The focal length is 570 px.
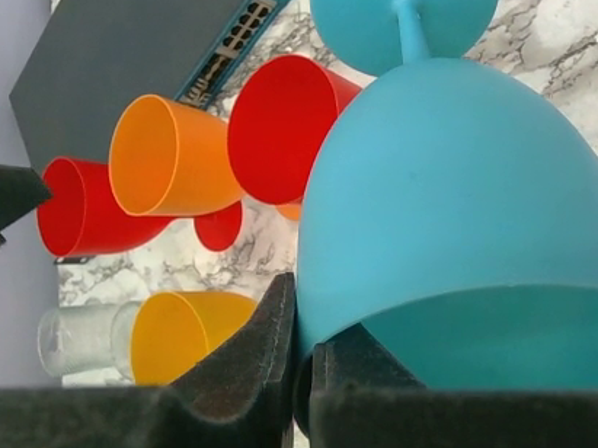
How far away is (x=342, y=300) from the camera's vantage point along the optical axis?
3.93 inches

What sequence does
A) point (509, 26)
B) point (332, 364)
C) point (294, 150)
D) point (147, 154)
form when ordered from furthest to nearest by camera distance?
point (147, 154), point (509, 26), point (294, 150), point (332, 364)

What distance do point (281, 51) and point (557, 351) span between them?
465mm

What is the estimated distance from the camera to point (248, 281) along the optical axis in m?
0.569

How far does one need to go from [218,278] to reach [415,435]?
0.575 metres

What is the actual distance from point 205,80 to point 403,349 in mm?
486

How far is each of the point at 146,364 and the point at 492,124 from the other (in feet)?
1.131

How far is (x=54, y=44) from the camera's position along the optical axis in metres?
0.765

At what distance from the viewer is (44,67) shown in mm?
780

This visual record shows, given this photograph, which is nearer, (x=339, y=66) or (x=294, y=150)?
(x=294, y=150)

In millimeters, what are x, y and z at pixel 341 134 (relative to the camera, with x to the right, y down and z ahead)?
(10, -21, 136)

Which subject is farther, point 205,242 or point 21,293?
point 21,293

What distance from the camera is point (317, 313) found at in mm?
104

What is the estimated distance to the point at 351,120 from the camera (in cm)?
13.7

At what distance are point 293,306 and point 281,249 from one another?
42.1 cm

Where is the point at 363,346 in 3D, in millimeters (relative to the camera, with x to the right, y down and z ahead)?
(11, 20, 94)

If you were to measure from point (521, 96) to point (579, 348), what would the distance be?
0.064 m

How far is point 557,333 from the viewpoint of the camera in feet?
0.464

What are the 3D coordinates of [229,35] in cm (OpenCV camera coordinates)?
(-6.7, -18.2, 55.4)

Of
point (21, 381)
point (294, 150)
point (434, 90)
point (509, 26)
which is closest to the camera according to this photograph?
point (434, 90)

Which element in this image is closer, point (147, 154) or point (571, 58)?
point (571, 58)

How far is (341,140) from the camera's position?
0.133m

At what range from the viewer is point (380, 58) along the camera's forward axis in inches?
9.34
